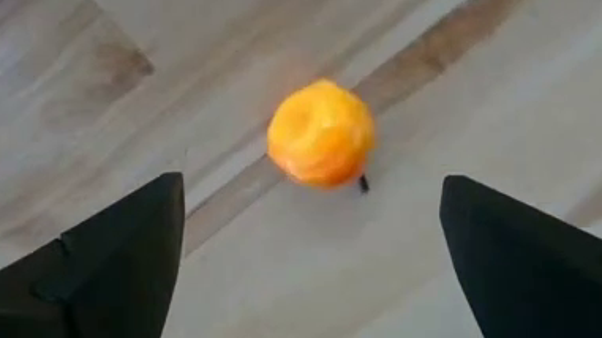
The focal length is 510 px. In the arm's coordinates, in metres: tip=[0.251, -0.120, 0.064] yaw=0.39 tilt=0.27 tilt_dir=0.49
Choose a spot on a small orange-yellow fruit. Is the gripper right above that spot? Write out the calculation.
Small orange-yellow fruit: pixel (321, 122)
Spot straight below the gripper: (247, 114)
Offset right in the image: about 0.016 m
Offset up in the image: about 0.004 m
Image right, in the arm's axes = (cos(yaw), sin(yaw)) = (cos(0.39), sin(0.39)) = (0.925, 0.380)
Image up, in the arm's axes = (-sin(yaw), cos(yaw)) = (-0.380, 0.925)
Move = offset right * image right + offset up * image up = 0.016 * (0.925, 0.380) + 0.004 * (-0.380, 0.925) = (0.013, 0.010) m
Goal = tip + move = (0.251, -0.120) + (0.013, 0.010) = (0.264, -0.110) m
Distance to move = sqrt(0.013^2 + 0.010^2) = 0.016 m
Lined up (within 0.02 m)? 0.016 < 0.02, so yes
